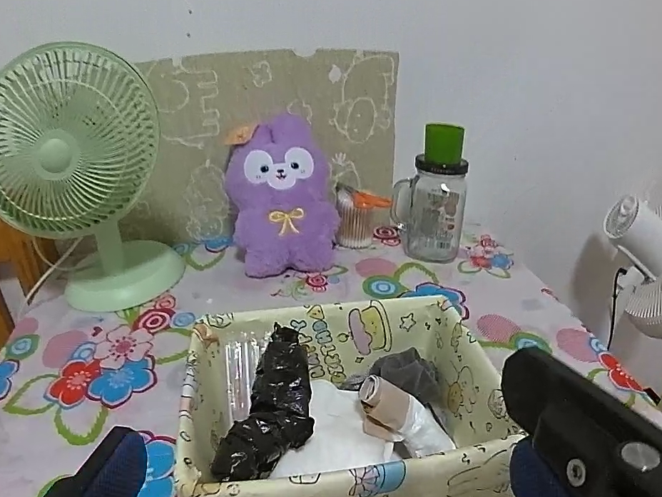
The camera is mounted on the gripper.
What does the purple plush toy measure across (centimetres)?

12.4cm

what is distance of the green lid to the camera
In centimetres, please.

51.7cm

